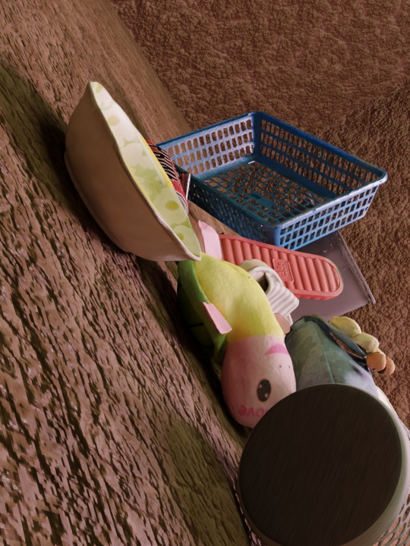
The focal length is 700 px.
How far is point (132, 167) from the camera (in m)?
0.62
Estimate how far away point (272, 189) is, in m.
1.17
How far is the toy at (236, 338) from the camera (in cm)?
73.2
